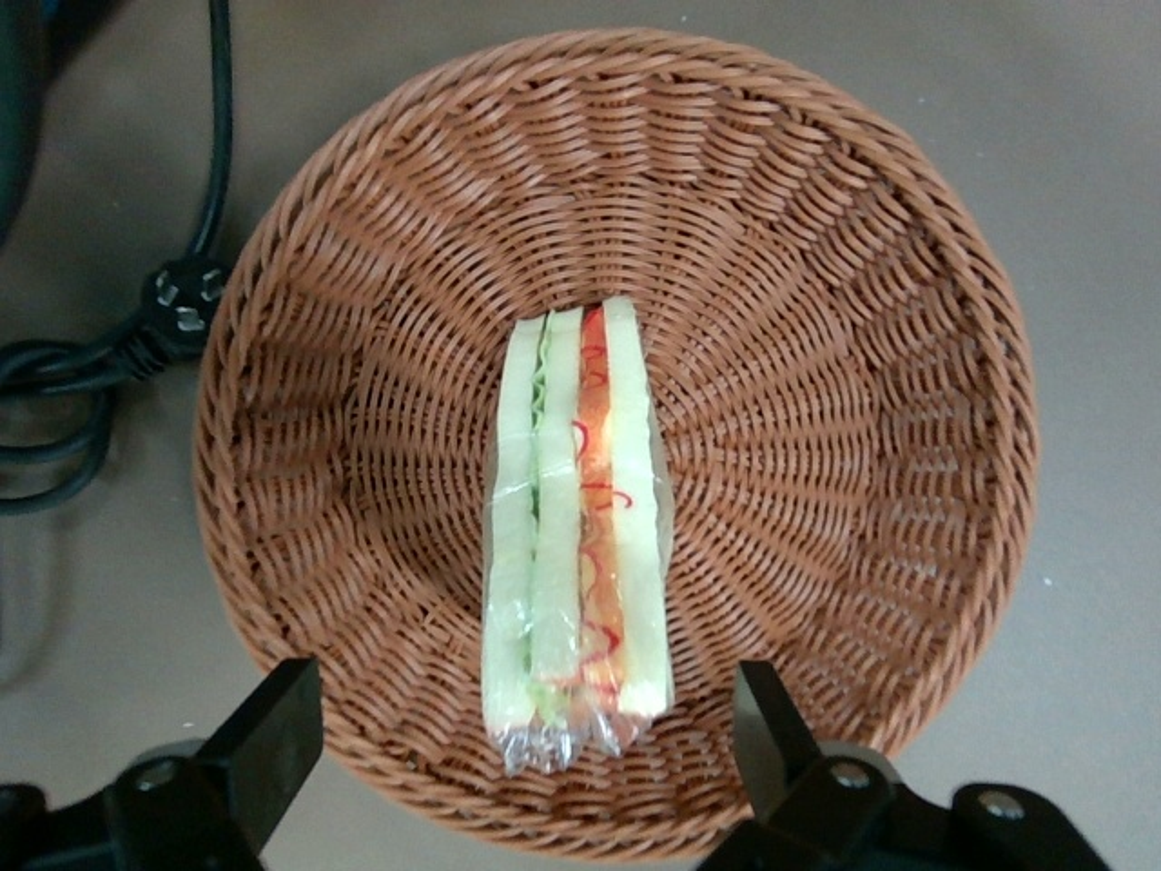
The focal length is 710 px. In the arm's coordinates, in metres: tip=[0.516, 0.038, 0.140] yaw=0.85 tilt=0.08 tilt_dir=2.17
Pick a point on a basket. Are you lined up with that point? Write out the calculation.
Basket: pixel (853, 365)
Where the gripper would land: (536, 642)
Offset right in the picture ≈ 0.124 m
Offset up in the picture ≈ 0.073 m
Picture right, in the arm's axes = (cos(yaw), sin(yaw)) = (cos(0.85), sin(0.85)) = (0.660, 0.751)
Picture up, in the arm's axes = (-sin(yaw), cos(yaw)) = (-0.751, 0.660)
Move = offset right × picture right + offset up × picture up = 0.124 × (0.660, 0.751) + 0.073 × (-0.751, 0.660) = (0.027, 0.141) m
Target = tip + move = (0.516, 0.038) + (0.027, 0.141) = (0.543, 0.179) m
Length of the move = √(0.027² + 0.141²) = 0.144 m
Lined up (within 0.02 m)? 0.144 ≥ 0.02, so no
